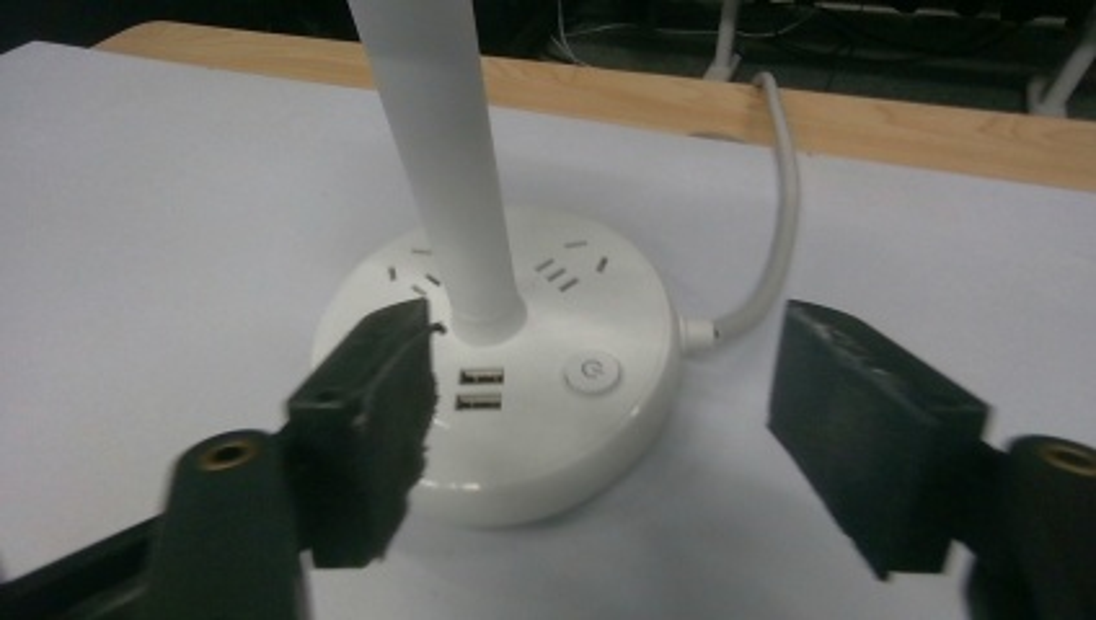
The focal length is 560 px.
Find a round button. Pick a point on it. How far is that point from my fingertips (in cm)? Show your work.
Where the fingertips would meet: at (591, 342), depth: about 11.2 cm
Round button: at (590, 370), depth: about 16.3 cm
Ahead = object depth - fingertip depth = 16.3 - 11.2 = 5.1 cm
Right of the fingertips: about 0.4 cm
Down from the fingertips: about 1.1 cm
Distance = sqrt(ahead^2 + right^2 + down^2) = sqrt(5.1^2 + 0.4^2 + 1.1^2) = 5.2 cm
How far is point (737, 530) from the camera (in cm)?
16.0
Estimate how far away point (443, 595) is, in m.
0.155
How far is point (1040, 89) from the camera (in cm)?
148.0
